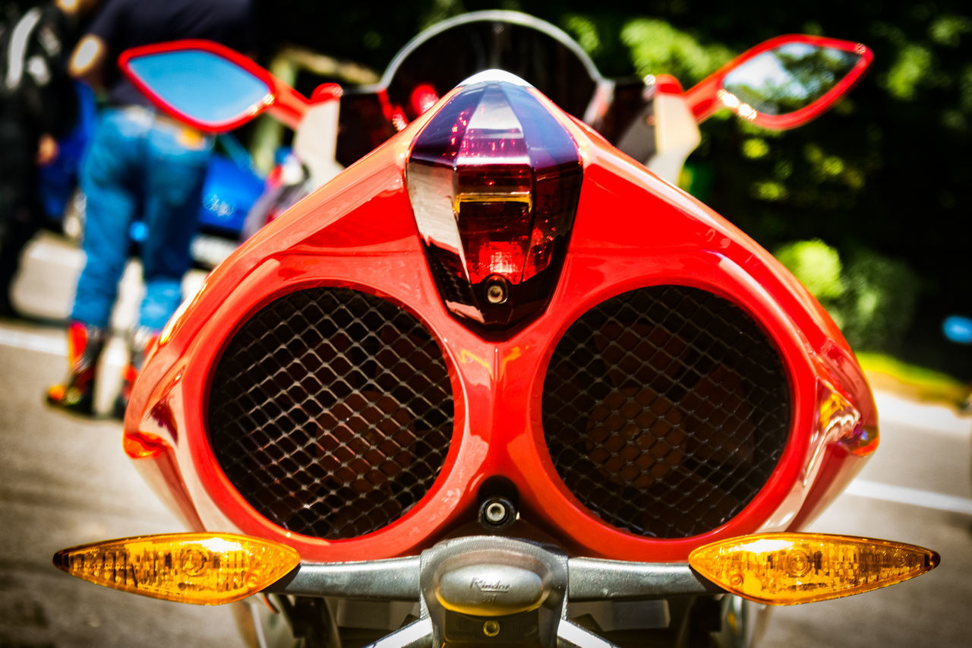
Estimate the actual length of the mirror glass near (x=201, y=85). 13.7 centimetres
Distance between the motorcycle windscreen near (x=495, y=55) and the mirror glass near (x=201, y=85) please 31.2 centimetres
